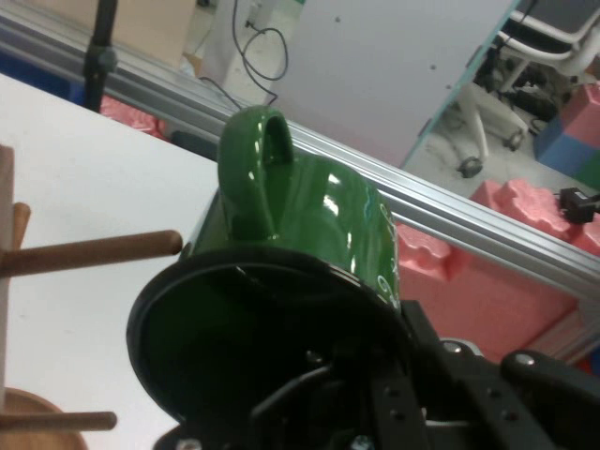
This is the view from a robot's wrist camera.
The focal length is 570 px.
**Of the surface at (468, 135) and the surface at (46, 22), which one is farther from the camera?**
The surface at (468, 135)

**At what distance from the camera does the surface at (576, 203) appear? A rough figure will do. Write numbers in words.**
One hundred three centimetres

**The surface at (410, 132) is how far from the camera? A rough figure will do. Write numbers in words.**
One hundred four centimetres

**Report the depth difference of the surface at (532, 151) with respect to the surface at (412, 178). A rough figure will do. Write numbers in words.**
One hundred fifty-one centimetres

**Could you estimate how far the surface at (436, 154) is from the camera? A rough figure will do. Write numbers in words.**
Two hundred nine centimetres

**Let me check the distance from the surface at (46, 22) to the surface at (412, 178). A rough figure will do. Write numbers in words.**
Sixty-one centimetres

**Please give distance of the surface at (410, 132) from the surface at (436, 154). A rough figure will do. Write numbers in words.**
One hundred nine centimetres

